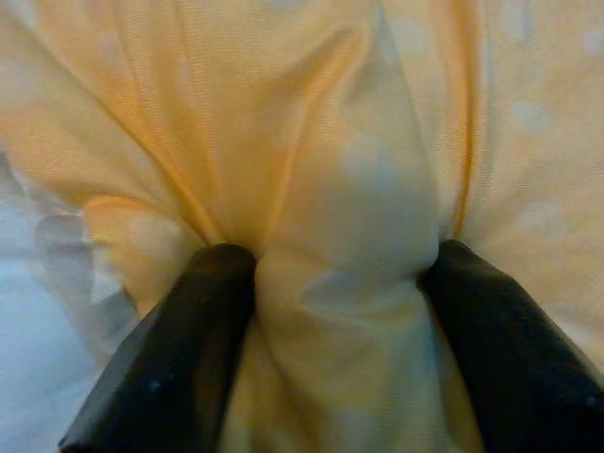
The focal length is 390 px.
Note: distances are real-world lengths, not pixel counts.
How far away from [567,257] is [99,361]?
11.8 cm

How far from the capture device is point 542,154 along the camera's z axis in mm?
97

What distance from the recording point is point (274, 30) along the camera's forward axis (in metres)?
0.076

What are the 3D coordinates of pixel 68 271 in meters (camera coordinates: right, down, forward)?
(-0.055, 0.010, 0.088)

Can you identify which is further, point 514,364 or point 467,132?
point 467,132

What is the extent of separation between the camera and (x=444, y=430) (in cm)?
7.5

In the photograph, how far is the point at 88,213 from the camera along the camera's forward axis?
86mm

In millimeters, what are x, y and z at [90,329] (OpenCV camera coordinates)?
(-51, 24, 90)

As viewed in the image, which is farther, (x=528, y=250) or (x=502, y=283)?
(x=528, y=250)

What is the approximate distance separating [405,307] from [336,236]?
2.2cm

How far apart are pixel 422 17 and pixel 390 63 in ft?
0.066

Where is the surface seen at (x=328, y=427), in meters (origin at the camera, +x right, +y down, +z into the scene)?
(0.004, 0.037, 0.071)

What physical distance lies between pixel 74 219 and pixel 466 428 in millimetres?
95

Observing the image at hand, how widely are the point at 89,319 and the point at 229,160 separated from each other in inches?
1.98

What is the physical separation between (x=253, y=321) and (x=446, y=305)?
43mm

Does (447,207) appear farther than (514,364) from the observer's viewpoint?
Yes

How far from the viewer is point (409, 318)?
79 mm

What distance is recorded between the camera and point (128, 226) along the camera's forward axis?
0.085m

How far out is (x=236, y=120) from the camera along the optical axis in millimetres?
81

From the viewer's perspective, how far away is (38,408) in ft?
0.292

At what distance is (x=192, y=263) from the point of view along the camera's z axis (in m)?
0.084
